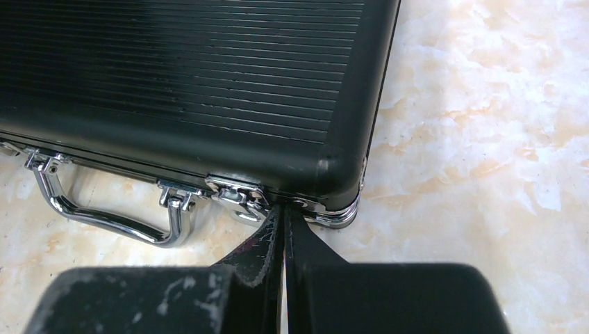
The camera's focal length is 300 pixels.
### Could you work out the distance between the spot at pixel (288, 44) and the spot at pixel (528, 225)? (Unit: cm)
Going straight from the spot at pixel (288, 44) to the spot at pixel (528, 225) covers 16.0 centimetres.

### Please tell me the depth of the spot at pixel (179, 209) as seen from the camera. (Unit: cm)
From where the picture was taken, the spot at pixel (179, 209) is about 16.3 centimetres away.

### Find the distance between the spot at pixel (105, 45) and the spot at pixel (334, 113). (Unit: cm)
Going straight from the spot at pixel (105, 45) to the spot at pixel (334, 113) covers 14.3 centimetres.

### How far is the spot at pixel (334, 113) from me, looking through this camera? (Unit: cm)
The spot at pixel (334, 113) appears at a camera distance of 12.6 centimetres.

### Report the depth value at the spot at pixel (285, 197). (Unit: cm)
In camera coordinates, the spot at pixel (285, 197) has a depth of 13.3 centimetres.

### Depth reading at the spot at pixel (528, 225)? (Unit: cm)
In camera coordinates, the spot at pixel (528, 225) has a depth of 16.2 centimetres.

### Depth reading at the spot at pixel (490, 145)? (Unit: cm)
The camera's distance to the spot at pixel (490, 145) comes out to 18.2 centimetres.

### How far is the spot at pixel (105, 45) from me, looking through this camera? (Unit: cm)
The z-distance from the camera to the spot at pixel (105, 45) is 17.3 centimetres.

